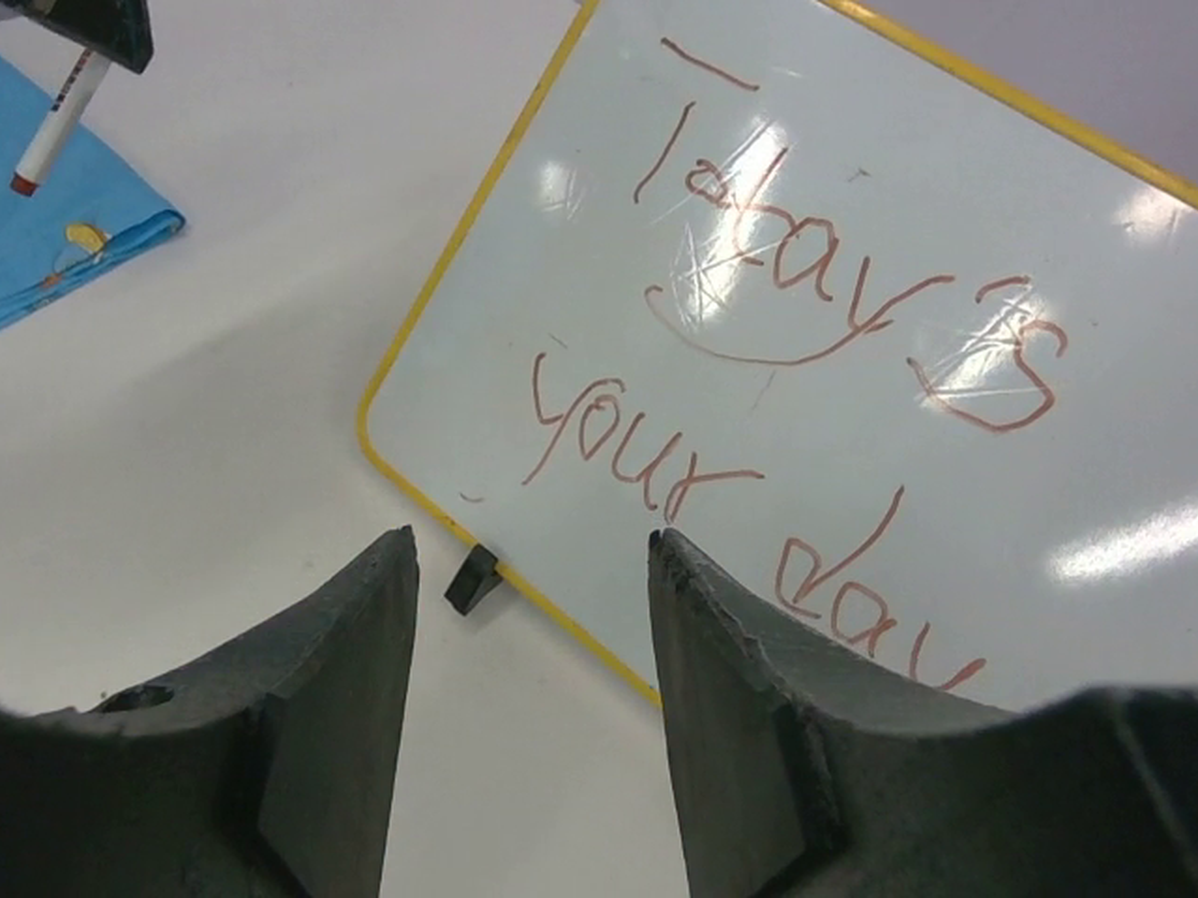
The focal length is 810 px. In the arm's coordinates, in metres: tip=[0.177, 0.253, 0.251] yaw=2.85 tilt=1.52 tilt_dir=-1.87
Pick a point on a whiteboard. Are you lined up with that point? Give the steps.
Whiteboard: pixel (833, 326)
Where the gripper would land if lowered straight down: (433, 825)
Offset right in the picture ≈ 0.131 m
Offset up in the picture ≈ 0.152 m
Picture right, in the arm's axes = (cos(yaw), sin(yaw)) = (cos(2.85), sin(2.85)) = (-0.958, 0.287)
Picture up, in the arm's axes = (-sin(yaw), cos(yaw)) = (-0.287, -0.958)
Move = offset right × picture right + offset up × picture up = 0.131 × (-0.958, 0.287) + 0.152 × (-0.287, -0.958) = (-0.169, -0.108) m
Target = tip + move = (0.177, 0.253) + (-0.169, -0.108) = (0.008, 0.145) m
Length of the move = √((-0.169)² + (-0.108)²) = 0.201 m
Lined up (within 0.02 m)? 0.201 ≥ 0.02, so no
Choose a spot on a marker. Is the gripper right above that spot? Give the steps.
Marker: pixel (79, 88)
Where the gripper would land if lowered straight down: (433, 825)
Offset right in the picture ≈ -0.176 m
Offset up in the picture ≈ 0.238 m
Picture right, in the arm's axes = (cos(yaw), sin(yaw)) = (cos(2.85), sin(2.85)) = (-0.958, 0.287)
Picture up, in the arm's axes = (-sin(yaw), cos(yaw)) = (-0.287, -0.958)
Move = offset right × picture right + offset up × picture up = -0.176 × (-0.958, 0.287) + 0.238 × (-0.287, -0.958) = (0.100, -0.279) m
Target = tip + move = (0.177, 0.253) + (0.100, -0.279) = (0.277, -0.026) m
Length of the move = √(0.100² + (-0.279)²) = 0.296 m
Lined up (within 0.02 m)? 0.296 ≥ 0.02, so no
